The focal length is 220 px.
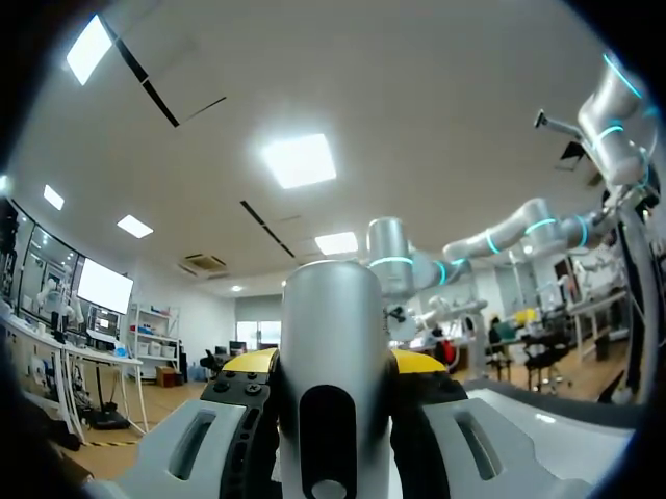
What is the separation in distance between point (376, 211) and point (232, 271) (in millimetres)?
3252

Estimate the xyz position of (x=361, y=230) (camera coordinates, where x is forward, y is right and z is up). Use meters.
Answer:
(3.295, 0.349, 0.411)

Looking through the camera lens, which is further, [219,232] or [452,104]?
[219,232]

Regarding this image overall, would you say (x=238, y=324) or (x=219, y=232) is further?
(x=238, y=324)

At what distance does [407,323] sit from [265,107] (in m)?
1.785

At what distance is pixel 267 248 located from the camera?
3585 mm

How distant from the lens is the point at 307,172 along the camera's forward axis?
2.058 meters

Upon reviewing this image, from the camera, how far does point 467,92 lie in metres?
1.221

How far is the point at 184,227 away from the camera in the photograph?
2669mm

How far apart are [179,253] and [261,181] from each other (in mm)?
2537

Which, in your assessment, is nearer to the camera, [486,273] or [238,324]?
[486,273]

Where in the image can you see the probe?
(331, 386)

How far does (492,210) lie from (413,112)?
2.297 metres

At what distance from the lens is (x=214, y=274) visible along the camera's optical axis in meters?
4.379

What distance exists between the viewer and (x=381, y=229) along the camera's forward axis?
501 millimetres

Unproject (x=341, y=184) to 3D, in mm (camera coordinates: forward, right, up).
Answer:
(2369, 38, 815)

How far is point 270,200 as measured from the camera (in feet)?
8.139

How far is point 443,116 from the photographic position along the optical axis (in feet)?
4.981
